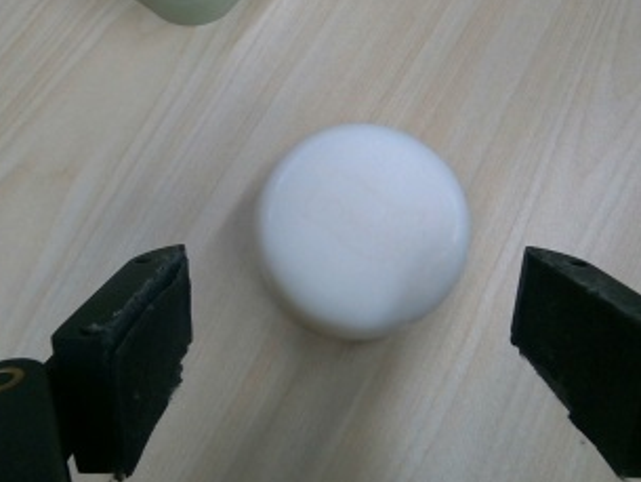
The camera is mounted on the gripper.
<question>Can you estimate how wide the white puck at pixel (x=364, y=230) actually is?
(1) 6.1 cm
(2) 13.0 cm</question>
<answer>(1) 6.1 cm</answer>
